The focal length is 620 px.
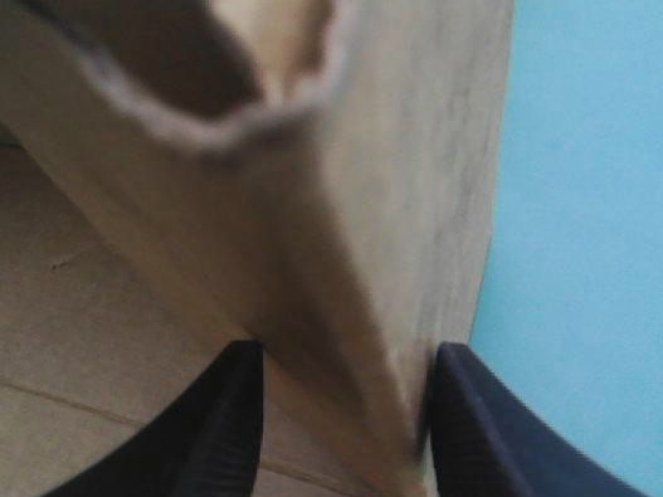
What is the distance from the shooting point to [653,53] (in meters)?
0.249

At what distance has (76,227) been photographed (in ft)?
0.850

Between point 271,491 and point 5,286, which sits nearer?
point 271,491

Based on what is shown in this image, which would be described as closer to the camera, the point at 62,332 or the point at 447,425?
the point at 447,425

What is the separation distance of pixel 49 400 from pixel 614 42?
0.262 metres

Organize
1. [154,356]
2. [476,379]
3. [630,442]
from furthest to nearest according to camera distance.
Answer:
[154,356]
[630,442]
[476,379]

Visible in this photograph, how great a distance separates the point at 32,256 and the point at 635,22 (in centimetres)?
26.7

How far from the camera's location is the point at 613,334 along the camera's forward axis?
0.694 ft

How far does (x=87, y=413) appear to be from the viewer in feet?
0.751

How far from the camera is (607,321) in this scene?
21.3 centimetres

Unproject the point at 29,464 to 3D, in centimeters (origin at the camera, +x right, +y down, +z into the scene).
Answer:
(-10.6, 7.6, 22.5)

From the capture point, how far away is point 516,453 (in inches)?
3.22

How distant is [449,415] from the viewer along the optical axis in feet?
0.349

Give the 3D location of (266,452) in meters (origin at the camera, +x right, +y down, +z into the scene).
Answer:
(-0.022, 0.069, 0.214)

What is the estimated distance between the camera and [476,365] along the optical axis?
4.26 inches

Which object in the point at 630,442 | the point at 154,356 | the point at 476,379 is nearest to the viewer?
the point at 476,379

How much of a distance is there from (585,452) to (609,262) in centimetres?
6.6

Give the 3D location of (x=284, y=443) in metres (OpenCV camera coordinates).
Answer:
(-0.016, 0.066, 0.214)

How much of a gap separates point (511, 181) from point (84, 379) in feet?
0.578

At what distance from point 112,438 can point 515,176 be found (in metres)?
0.176

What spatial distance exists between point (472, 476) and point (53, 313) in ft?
0.656

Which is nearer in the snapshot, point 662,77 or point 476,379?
point 476,379

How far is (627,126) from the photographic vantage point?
9.40 inches
